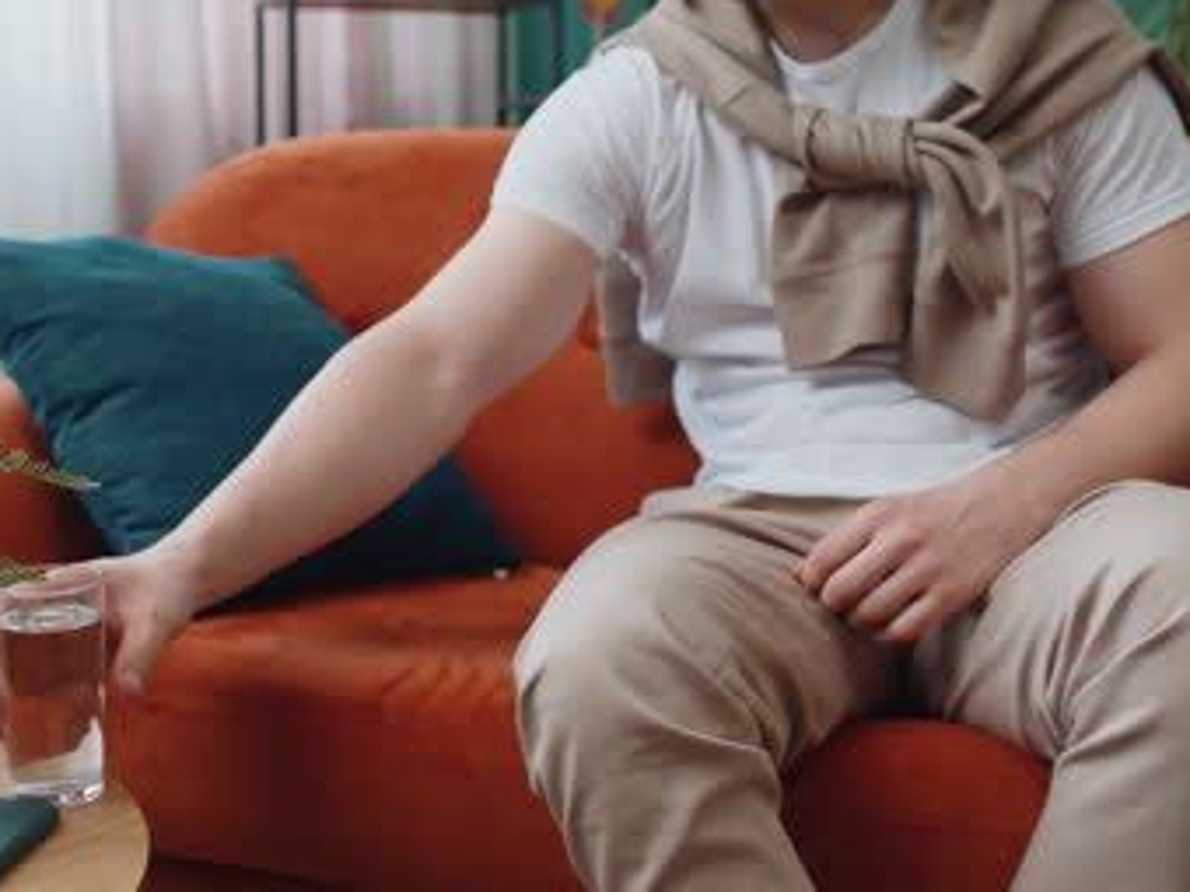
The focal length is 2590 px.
Checking the teal velvet pillow at x=187, y=393 against the glass of water at x=50, y=680, the one with less depth is the glass of water.
The estimated distance from the glass of water at x=50, y=680 to the teal velvet pillow at x=187, y=393 is 0.56 m.
